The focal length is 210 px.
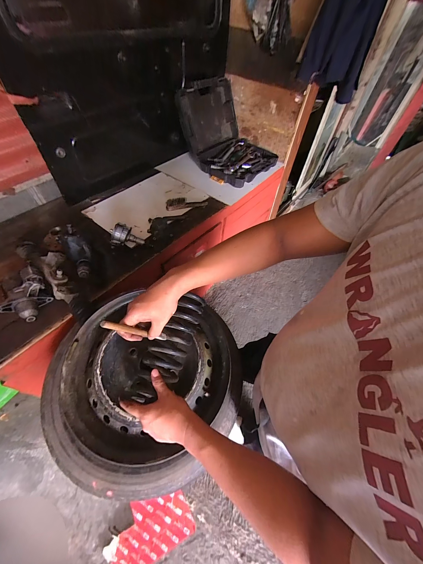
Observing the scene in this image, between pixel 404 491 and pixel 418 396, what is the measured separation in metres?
0.07

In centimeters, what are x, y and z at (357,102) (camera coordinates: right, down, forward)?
(125.2, -154.0, 182.7)

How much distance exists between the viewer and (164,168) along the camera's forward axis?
126.0 centimetres

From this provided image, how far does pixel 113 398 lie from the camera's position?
46.3cm

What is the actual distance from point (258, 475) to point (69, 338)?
0.62 metres

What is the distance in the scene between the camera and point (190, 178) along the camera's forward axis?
1.24m

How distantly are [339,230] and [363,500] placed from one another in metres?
0.28

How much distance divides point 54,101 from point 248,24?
104.6cm

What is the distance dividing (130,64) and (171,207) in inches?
23.53

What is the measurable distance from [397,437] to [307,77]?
1411mm

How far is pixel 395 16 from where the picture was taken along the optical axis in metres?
1.45

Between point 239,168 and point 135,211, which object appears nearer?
point 135,211

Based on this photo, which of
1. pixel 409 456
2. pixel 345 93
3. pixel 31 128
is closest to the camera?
pixel 409 456

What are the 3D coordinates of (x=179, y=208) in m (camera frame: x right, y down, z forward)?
(-0.155, -0.359, 1.039)

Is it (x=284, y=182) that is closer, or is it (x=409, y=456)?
(x=409, y=456)

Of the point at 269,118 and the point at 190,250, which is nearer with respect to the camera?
the point at 190,250

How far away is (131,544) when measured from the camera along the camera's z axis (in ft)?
2.95

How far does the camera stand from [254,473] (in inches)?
11.92

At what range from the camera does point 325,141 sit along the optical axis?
1.98 metres

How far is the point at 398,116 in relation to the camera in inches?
67.30

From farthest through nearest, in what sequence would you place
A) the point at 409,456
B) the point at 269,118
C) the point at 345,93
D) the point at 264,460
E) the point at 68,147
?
the point at 269,118 > the point at 345,93 > the point at 68,147 > the point at 264,460 > the point at 409,456

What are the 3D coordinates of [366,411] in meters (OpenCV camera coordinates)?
(0.138, 0.115, 0.189)

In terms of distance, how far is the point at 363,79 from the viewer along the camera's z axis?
1626 mm
